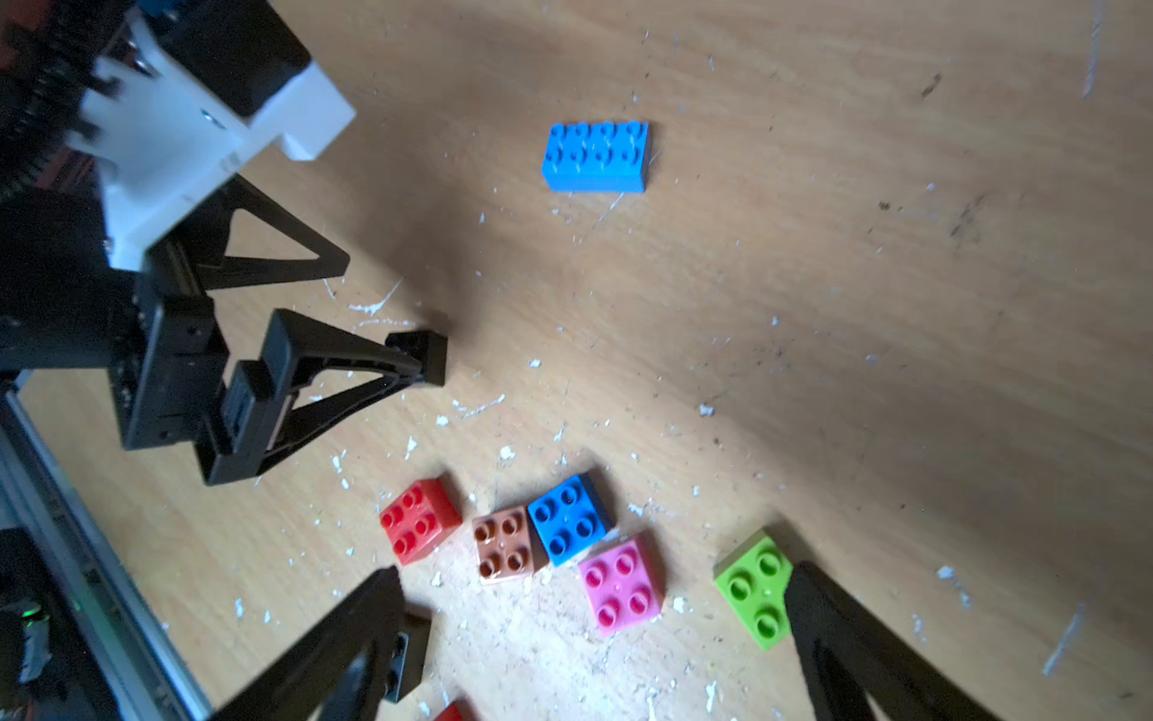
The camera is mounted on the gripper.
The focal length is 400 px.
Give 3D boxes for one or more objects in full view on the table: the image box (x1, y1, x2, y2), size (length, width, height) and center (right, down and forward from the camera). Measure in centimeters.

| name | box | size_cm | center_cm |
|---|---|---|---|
| blue toy brick | [542, 121, 649, 193] | [6.3, 3.7, 2.3] | [1.3, -11.5, 25.1] |

